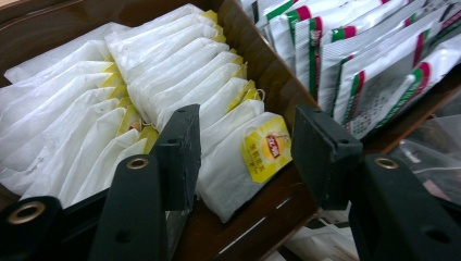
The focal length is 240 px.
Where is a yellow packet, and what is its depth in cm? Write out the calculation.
Location: (266, 146)
Opposite edges: (257, 128), (278, 170)
Span in the image = √((278 - 257)² + (170 - 128)²) = 47 px
Real span ≈ 2.5 cm
Depth = focal length × real span / span in the image = 240 × 2.5 / 47 = 12.8 cm
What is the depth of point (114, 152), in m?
0.10
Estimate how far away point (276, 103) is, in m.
0.13
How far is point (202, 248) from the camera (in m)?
0.12
